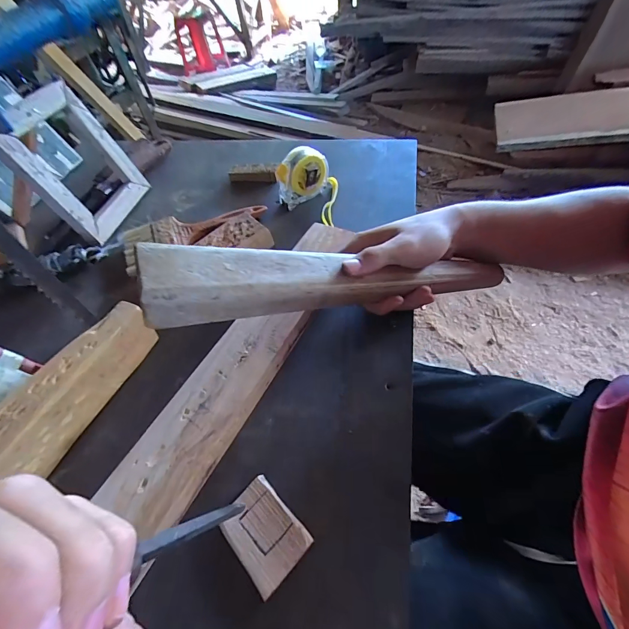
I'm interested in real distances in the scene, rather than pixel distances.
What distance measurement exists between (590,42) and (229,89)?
6.748ft

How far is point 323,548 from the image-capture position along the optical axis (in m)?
0.234

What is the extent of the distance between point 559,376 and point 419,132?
5.045 ft

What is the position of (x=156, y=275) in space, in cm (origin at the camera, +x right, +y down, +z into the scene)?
(-10.2, -2.5, 21.9)

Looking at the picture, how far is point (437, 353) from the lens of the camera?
1141 mm

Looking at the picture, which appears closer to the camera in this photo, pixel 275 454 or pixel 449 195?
pixel 275 454

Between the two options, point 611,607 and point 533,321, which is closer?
point 611,607

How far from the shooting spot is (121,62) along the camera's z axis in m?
1.714

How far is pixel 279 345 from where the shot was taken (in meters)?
0.313

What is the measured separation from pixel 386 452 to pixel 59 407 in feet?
0.870

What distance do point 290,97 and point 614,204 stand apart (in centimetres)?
249.3

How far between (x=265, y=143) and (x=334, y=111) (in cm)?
178.0

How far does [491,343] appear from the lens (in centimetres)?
114.6

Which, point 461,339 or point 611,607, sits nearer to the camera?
point 611,607

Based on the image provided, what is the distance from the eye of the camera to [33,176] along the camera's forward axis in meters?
0.388

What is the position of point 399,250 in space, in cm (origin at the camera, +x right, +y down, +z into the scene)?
(7.2, -5.4, 28.9)

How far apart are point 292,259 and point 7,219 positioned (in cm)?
48.1

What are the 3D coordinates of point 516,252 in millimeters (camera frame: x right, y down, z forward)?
(216, -66, 363)

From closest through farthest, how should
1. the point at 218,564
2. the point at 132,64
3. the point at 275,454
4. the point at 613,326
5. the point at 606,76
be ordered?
1. the point at 218,564
2. the point at 275,454
3. the point at 613,326
4. the point at 606,76
5. the point at 132,64

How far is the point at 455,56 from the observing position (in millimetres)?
1687

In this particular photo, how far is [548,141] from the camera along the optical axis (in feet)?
4.140

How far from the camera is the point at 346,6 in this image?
1.903 metres

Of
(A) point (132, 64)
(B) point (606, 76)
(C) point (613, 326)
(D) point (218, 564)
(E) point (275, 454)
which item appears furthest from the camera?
(A) point (132, 64)
